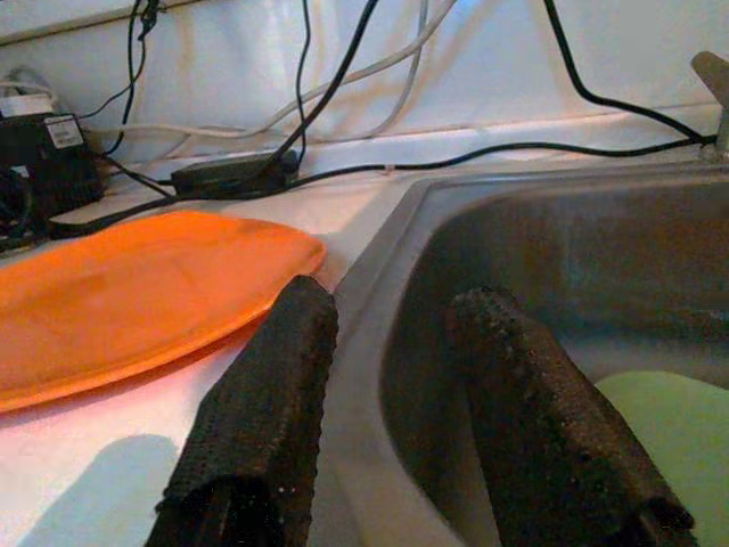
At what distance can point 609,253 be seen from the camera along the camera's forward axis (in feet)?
1.266

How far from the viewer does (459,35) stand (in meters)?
0.434

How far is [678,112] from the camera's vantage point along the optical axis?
0.411 m

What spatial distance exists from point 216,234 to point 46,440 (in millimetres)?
200

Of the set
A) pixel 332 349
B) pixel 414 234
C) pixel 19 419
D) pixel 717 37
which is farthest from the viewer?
pixel 717 37

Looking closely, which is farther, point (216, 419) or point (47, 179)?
point (47, 179)

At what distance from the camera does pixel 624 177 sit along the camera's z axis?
37.3 centimetres

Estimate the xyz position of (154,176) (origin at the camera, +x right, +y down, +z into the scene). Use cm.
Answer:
(-26.8, -11.8, 58.1)

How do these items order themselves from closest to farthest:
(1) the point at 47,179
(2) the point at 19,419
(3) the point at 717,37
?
(2) the point at 19,419 → (3) the point at 717,37 → (1) the point at 47,179

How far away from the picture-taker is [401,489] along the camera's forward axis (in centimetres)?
12.4

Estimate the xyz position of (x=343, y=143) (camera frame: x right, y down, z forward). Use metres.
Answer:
(-0.024, -0.142, 0.517)

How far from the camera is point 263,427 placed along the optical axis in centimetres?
6.0

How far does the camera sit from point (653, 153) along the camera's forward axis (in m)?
0.416

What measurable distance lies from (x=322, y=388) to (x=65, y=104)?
69.6 cm

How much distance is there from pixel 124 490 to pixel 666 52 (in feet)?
1.654

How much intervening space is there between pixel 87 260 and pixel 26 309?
66 millimetres

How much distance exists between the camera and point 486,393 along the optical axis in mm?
81

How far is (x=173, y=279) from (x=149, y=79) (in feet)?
1.287

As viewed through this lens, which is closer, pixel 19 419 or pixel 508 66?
pixel 19 419

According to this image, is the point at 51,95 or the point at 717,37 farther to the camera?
the point at 51,95

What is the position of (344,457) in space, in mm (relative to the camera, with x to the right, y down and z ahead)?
(-6, 53, 128)

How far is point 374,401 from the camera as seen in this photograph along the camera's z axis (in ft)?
0.532

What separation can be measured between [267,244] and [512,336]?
24.1 centimetres
